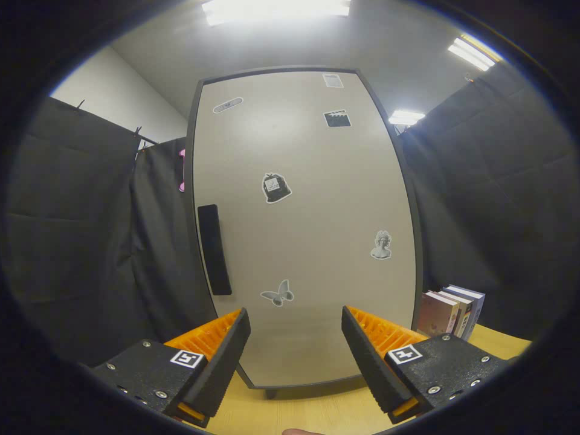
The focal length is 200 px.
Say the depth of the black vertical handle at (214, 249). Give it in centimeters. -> Roughly 27.6cm
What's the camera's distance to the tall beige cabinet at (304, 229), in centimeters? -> Roughly 29.3cm
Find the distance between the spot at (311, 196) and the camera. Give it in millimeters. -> Roughly 298mm
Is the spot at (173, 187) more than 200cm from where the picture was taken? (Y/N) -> N
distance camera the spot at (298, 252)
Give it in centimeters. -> Roughly 28.9cm
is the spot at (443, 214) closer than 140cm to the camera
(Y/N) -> Y
